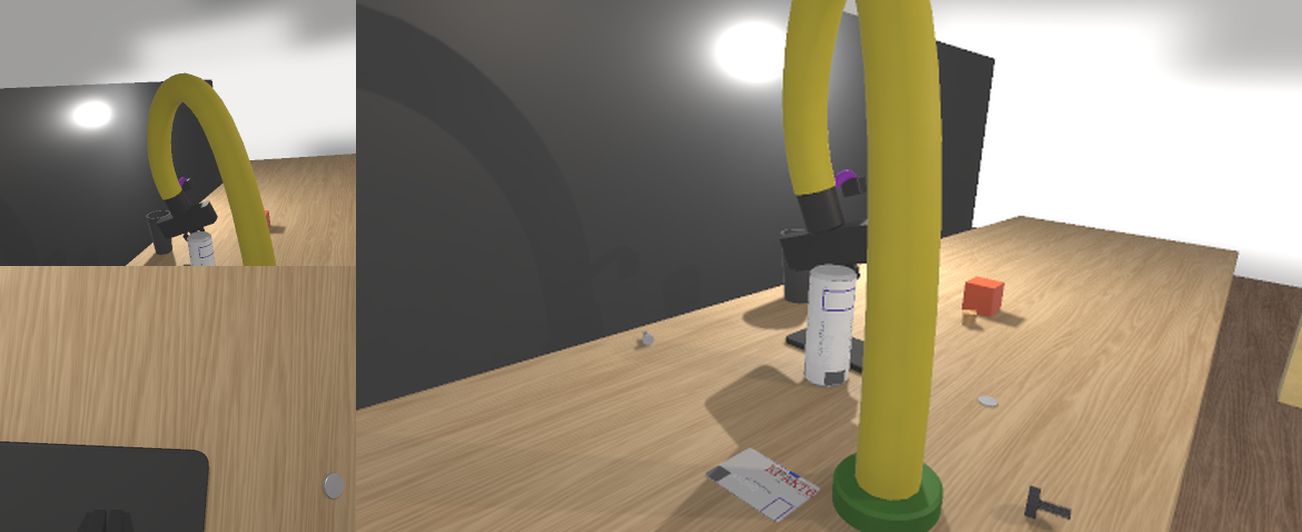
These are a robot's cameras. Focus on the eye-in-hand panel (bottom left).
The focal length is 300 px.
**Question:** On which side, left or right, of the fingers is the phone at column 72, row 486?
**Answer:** Left.

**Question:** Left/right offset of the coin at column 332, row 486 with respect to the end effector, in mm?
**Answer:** Probably 178 mm right.

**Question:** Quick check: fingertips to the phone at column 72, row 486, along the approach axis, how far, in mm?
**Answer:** About 57 mm, forward only.

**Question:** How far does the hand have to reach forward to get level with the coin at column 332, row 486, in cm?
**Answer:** Still 12.3 cm.

